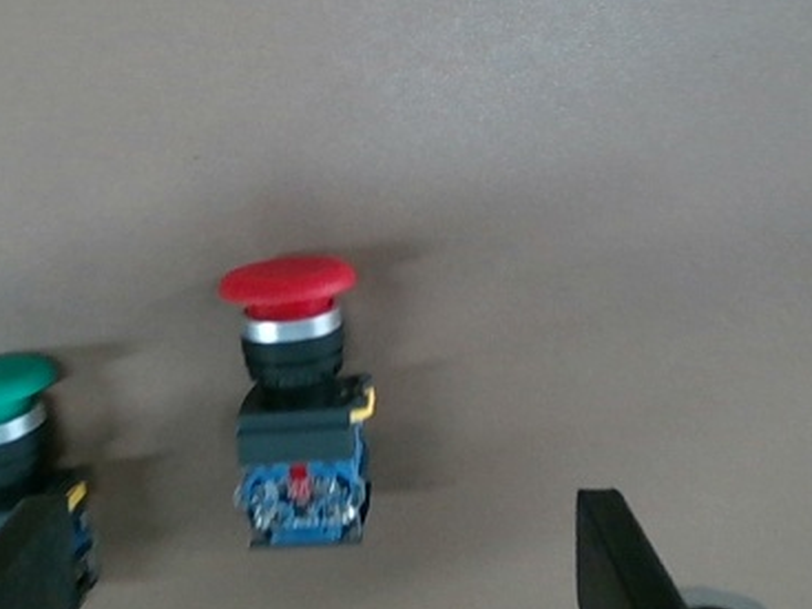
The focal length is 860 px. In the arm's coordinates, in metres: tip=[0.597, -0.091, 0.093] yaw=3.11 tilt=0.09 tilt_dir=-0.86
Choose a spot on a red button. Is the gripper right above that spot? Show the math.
Red button: at (295, 404)
Spot straight below the gripper: (359, 387)
Gap right in the picture ~ -0.018 m
Gap up in the picture ~ -0.004 m
Picture right, in the arm's axes = (cos(yaw), sin(yaw)) = (cos(3.11), sin(3.11)) = (-1.000, 0.032)
Picture up, in the arm's axes = (-sin(yaw), cos(yaw)) = (-0.032, -1.000)
Move = gap right * picture right + gap up * picture up = -0.018 * (-1.000, 0.032) + (-0.004) * (-0.032, -1.000) = (0.018, 0.003) m
Goal = tip + move = (0.597, -0.091) + (0.018, 0.003) = (0.615, -0.088) m
Length of the move = sqrt(0.018**2 + 0.003**2) = 0.018 m
Lined up (within 0.02 m)? 0.018 < 0.02, so yes
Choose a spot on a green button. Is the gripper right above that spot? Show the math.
Green button: at (1, 459)
Spot straight below the gripper: (359, 387)
Gap right in the picture ~ -0.104 m
Gap up in the picture ~ -0.020 m
Picture right, in the arm's axes = (cos(yaw), sin(yaw)) = (cos(3.11), sin(3.11)) = (-1.000, 0.032)
Picture up, in the arm's axes = (-sin(yaw), cos(yaw)) = (-0.032, -1.000)
Move = gap right * picture right + gap up * picture up = -0.104 * (-1.000, 0.032) + (-0.020) * (-0.032, -1.000) = (0.105, 0.017) m
Goal = tip + move = (0.597, -0.091) + (0.105, 0.017) = (0.702, -0.074) m
Length of the move = sqrt(0.105**2 + 0.017**2) = 0.106 m
Lined up (within 0.02 m)? 0.106 >= 0.02, so no
